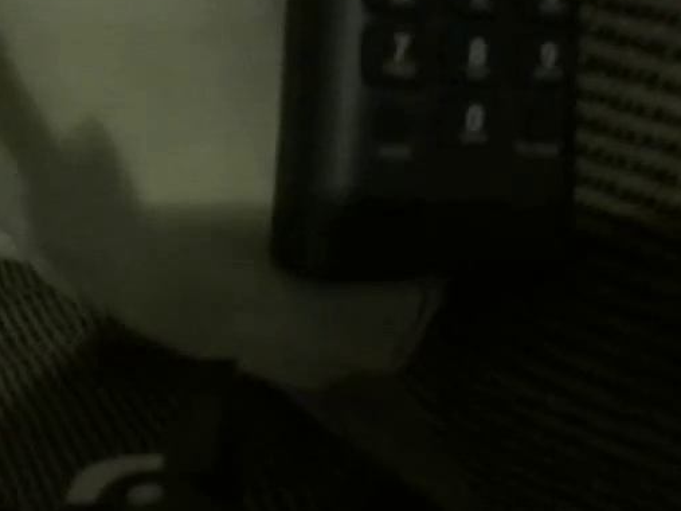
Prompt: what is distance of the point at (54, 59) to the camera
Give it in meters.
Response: 0.167 m.

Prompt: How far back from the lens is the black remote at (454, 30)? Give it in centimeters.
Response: 15.8 cm.

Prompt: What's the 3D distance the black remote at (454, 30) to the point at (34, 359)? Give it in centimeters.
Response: 26.7 cm.

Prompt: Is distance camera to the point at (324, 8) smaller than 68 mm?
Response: No.

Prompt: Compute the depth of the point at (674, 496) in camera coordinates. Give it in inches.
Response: 7.7 in.

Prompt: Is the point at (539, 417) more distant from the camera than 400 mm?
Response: No.

